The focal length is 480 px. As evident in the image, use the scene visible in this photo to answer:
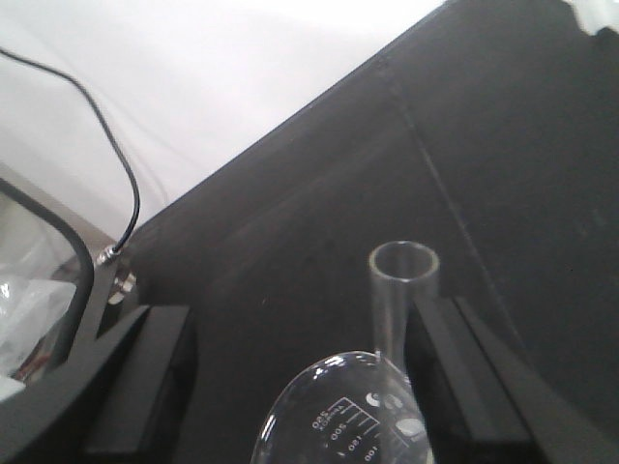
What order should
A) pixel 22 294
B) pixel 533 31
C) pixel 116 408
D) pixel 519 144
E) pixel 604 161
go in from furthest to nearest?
1. pixel 22 294
2. pixel 533 31
3. pixel 519 144
4. pixel 604 161
5. pixel 116 408

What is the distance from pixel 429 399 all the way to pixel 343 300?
285 millimetres

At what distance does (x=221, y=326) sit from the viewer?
1.510ft

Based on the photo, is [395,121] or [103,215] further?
[103,215]

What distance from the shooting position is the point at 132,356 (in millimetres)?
88

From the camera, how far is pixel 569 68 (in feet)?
1.22

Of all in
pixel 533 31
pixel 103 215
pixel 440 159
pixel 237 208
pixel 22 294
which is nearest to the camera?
pixel 440 159

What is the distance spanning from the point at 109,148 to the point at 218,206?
172mm

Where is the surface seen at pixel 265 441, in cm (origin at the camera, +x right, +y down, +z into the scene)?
(-1.5, 10.1, 21.3)

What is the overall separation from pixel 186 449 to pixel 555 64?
0.43 m

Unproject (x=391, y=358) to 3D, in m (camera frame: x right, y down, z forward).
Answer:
(0.026, 0.041, 0.136)

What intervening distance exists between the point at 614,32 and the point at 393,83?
22.6 centimetres

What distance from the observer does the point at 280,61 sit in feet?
1.95

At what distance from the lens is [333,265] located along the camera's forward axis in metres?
0.41

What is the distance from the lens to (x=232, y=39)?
574 millimetres

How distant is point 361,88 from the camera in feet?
1.92

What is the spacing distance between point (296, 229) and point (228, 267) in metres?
0.10

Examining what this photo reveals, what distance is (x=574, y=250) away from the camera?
0.28 metres

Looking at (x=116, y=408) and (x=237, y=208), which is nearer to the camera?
(x=116, y=408)

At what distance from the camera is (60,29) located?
22.00 inches

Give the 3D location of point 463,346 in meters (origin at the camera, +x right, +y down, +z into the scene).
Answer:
(0.030, 0.024, 0.087)

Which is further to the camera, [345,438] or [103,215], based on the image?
[103,215]

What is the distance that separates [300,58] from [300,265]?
0.29 meters
